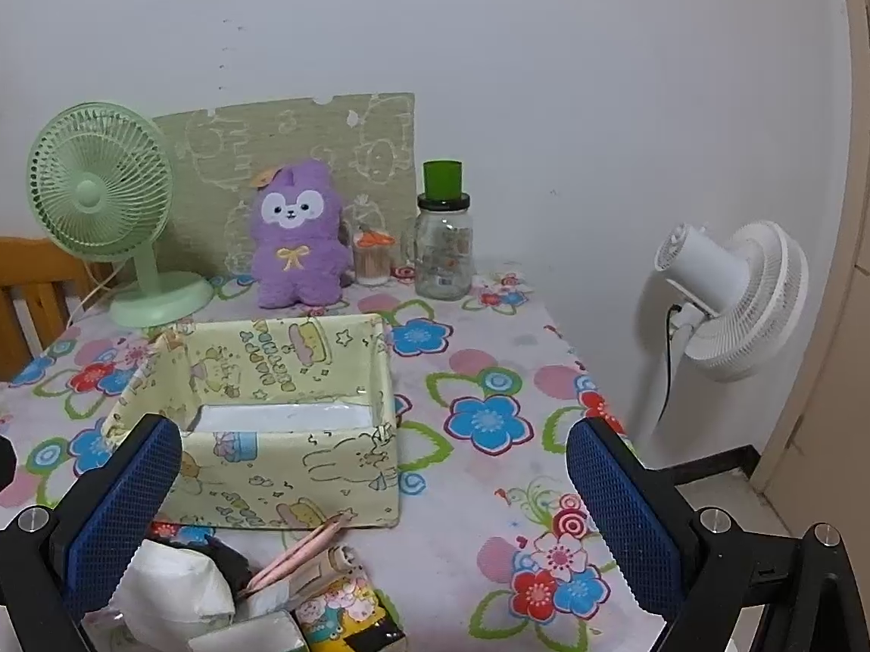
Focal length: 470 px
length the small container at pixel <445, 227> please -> 18.8 centimetres
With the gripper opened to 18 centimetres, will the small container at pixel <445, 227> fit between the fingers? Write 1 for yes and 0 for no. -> 1
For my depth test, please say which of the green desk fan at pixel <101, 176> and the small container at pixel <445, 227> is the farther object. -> the small container
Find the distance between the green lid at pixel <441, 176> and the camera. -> 58.6 centimetres
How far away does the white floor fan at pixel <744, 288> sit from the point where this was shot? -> 56.6 centimetres
